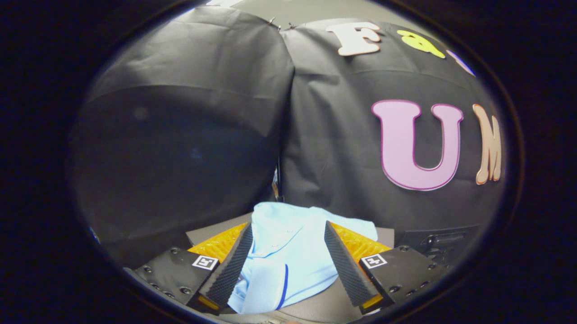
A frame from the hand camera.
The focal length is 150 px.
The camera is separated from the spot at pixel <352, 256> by 72 millimeters.
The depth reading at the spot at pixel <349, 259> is 68 millimeters.
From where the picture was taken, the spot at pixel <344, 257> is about 77 millimeters away.
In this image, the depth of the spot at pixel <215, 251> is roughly 73 millimeters.
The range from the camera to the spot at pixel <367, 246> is 82 millimeters.
